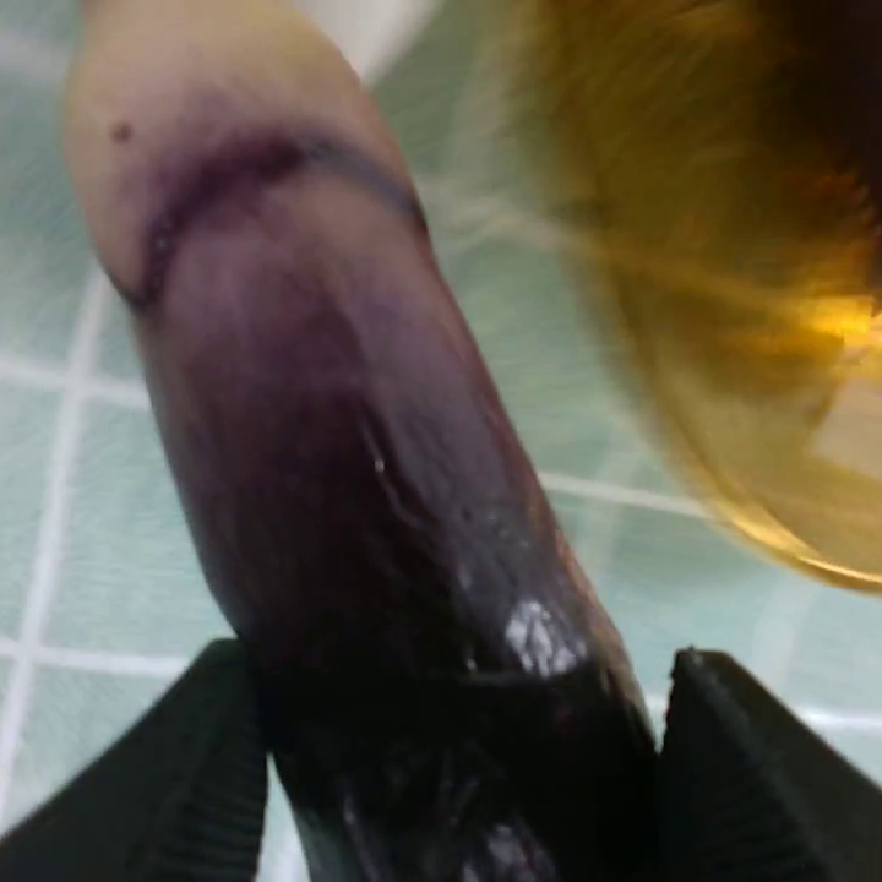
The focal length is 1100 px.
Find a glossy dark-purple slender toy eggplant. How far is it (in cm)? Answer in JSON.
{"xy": [463, 745], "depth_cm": 9.9}
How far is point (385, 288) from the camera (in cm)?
9.9
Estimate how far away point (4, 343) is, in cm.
15.4
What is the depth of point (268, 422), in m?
0.097
